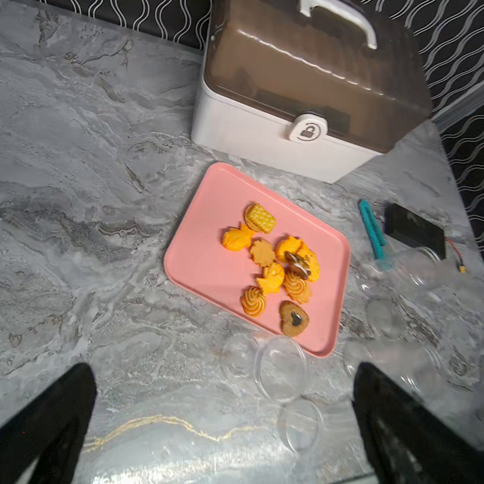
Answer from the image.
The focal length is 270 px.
How far must I push the gripper forward so the fingertips line up with the pink tray @ <211, 271>, in centimetres? Return JSON. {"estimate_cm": 28.5}
how far left or right do the fingers have to go to be in line with the pink tray @ <211, 271>
(Unit: centimetres) Return JSON. Use signs: + is right. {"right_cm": -2.2}
